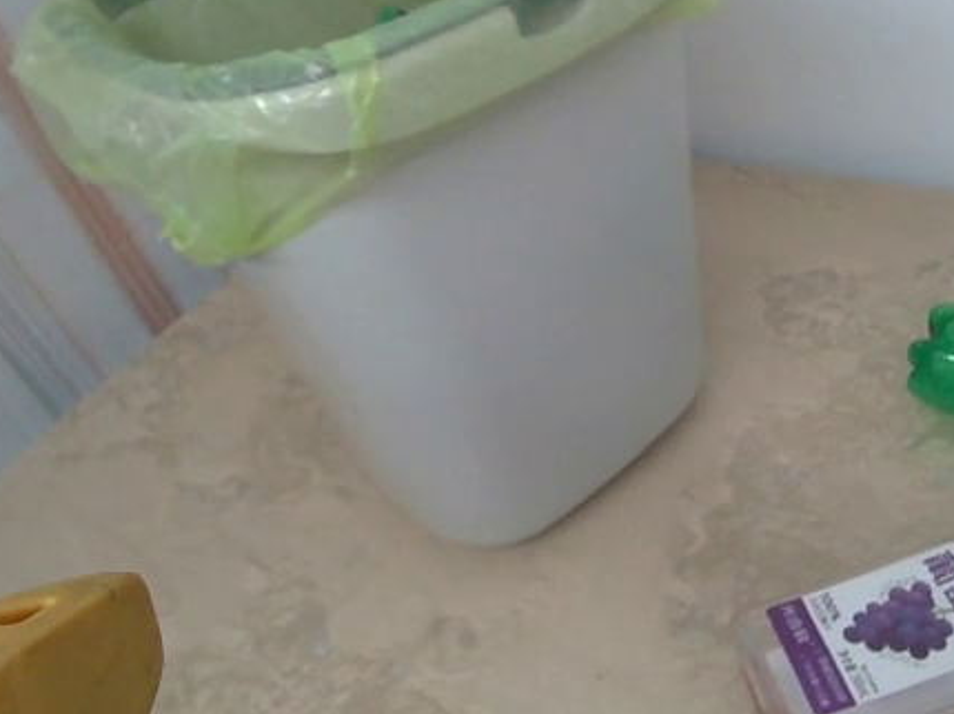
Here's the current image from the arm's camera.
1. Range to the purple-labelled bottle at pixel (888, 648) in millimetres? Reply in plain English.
Its depth is about 360 millimeters.
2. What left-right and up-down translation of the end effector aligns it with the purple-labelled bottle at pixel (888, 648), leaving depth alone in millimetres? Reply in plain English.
Move the gripper 124 millimeters to the right and 218 millimeters down.
